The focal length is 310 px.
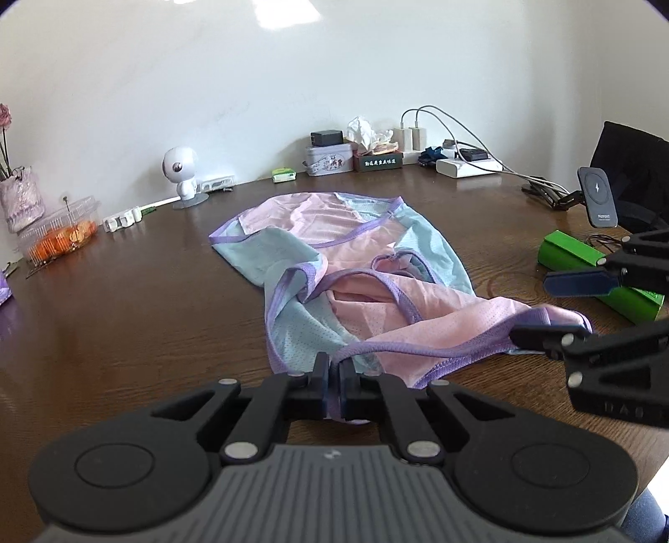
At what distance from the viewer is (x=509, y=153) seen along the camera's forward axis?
81.6cm

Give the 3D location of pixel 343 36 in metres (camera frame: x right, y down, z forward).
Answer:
(0.015, -0.583, 0.576)

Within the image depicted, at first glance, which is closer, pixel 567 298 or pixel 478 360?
pixel 478 360

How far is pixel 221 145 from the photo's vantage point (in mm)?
663

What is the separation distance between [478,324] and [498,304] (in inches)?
0.77

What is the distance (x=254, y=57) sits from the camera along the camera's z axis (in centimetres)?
56.7

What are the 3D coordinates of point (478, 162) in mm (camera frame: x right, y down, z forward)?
(300, -254, 586)

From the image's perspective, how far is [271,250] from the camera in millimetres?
349

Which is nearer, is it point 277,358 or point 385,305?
point 277,358

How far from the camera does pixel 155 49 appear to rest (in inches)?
19.20

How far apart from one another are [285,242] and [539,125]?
967 millimetres

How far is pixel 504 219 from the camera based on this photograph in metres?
0.406

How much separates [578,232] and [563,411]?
333 millimetres

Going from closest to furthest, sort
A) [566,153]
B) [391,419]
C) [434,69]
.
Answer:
1. [391,419]
2. [434,69]
3. [566,153]

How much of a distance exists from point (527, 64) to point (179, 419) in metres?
1.119

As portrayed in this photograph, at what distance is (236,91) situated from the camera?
0.602 meters

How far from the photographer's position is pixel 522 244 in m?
0.344

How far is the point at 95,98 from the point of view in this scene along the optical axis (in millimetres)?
499

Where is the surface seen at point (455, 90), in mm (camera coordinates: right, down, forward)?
(322, -519, 694)

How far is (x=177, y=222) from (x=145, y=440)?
57.2cm

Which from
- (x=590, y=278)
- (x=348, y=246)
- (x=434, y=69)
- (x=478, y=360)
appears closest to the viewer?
(x=590, y=278)

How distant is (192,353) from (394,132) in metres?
0.676

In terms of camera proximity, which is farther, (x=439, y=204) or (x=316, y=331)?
(x=439, y=204)
